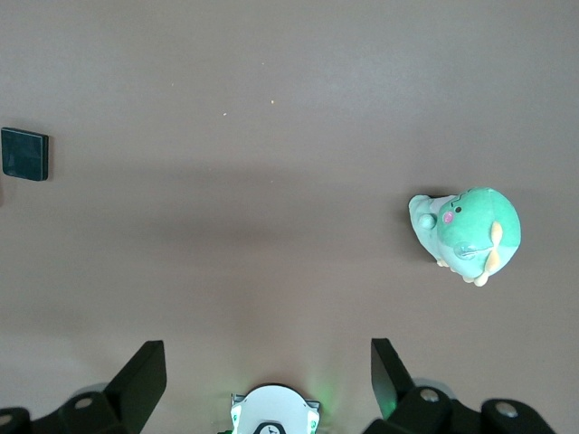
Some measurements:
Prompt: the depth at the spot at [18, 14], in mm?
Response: 565

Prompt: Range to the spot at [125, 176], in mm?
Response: 629

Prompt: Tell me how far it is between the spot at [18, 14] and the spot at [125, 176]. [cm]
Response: 29.9

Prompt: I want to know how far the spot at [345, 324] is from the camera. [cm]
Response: 68.3

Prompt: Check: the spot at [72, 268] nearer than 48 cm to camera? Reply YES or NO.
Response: NO

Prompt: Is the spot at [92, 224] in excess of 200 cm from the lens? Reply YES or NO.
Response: NO

